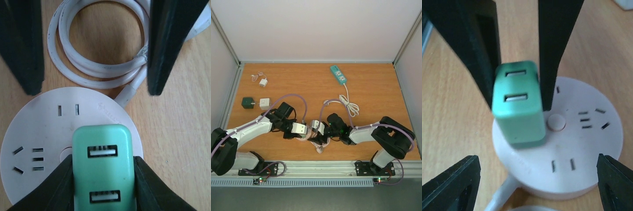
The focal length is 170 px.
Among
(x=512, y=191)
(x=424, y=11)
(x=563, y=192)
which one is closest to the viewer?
(x=424, y=11)

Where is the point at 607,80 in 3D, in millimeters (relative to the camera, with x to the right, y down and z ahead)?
(92, -29, 194)

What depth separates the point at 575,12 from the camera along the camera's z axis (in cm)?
7.0

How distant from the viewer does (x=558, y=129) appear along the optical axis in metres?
0.126

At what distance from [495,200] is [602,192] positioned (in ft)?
0.242

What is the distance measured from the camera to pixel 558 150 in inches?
4.67

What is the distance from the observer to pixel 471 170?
0.287ft

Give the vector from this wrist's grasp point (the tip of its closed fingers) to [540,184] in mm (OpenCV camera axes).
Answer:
(3, 17, 13)

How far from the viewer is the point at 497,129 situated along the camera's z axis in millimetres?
133

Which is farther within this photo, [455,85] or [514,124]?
[455,85]

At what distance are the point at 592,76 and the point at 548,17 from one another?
0.471 ft

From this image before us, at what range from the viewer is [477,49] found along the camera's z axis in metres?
0.084

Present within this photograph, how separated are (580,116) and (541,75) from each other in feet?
0.188

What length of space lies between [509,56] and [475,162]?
162 mm

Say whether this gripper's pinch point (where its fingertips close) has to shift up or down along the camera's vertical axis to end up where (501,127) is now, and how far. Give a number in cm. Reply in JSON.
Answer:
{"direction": "up", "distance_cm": 2.1}

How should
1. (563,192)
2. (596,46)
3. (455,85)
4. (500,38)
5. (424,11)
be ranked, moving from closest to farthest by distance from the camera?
(424,11)
(563,192)
(455,85)
(596,46)
(500,38)

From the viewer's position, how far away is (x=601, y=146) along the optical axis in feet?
0.376

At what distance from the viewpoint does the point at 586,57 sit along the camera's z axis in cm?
21.7

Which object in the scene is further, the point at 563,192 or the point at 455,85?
the point at 455,85

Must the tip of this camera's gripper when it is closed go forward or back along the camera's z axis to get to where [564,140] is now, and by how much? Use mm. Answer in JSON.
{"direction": "forward", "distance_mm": 27}

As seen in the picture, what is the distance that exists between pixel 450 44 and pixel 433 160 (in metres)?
0.114

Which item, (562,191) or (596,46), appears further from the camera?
(596,46)

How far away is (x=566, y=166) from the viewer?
0.112 m

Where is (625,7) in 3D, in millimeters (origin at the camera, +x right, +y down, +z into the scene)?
(161, -162, 272)

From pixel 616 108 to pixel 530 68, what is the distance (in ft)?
0.381

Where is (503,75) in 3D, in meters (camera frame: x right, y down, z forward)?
(-0.014, -0.017, 0.101)

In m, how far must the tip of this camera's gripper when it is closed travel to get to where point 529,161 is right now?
0.022
